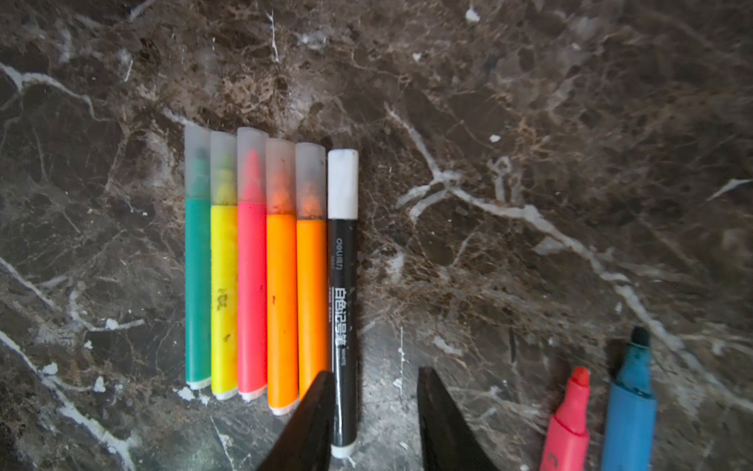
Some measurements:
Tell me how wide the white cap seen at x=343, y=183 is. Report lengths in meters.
0.015 meters
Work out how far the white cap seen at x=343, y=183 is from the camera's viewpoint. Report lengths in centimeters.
12.9 centimeters
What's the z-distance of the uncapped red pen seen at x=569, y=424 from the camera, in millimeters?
119 millimeters
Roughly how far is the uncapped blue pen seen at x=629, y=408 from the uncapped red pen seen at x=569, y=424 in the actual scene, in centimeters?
2.5 centimeters
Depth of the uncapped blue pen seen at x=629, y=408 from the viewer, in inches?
4.5 inches
